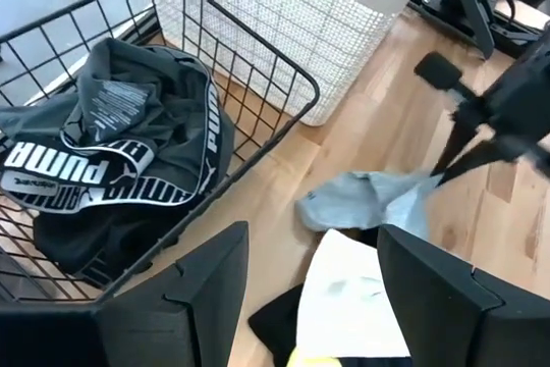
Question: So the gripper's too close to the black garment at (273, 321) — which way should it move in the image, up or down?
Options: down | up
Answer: up

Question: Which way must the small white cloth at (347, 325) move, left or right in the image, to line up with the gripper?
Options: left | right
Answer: left

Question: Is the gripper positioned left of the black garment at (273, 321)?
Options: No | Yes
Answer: No

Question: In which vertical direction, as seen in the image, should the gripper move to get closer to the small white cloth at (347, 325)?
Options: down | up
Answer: down

